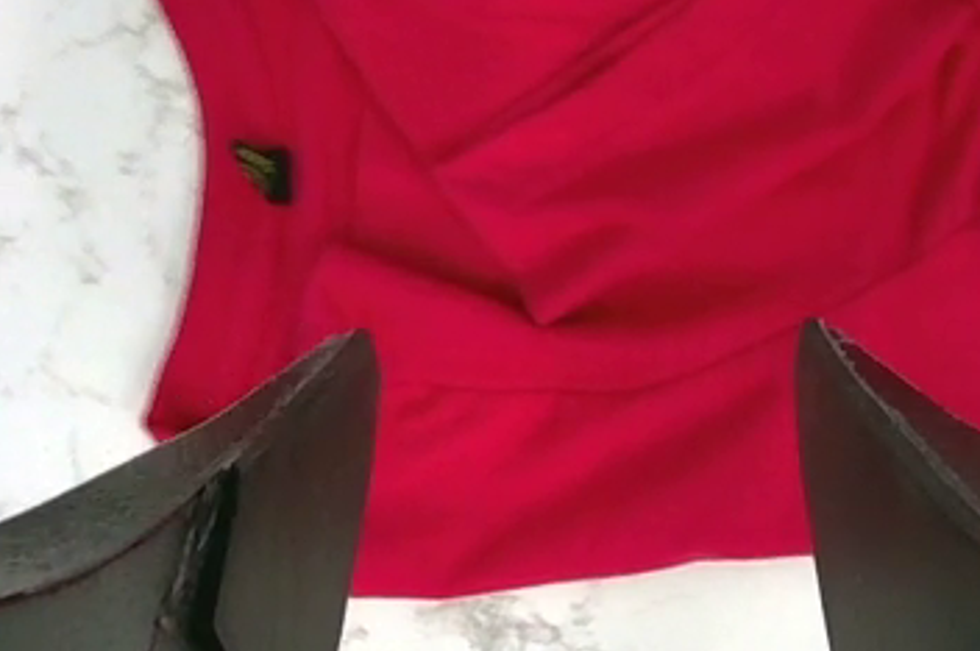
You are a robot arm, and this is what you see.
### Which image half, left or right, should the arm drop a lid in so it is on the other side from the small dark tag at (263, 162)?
right

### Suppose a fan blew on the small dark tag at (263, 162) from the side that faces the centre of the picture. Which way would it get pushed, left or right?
left

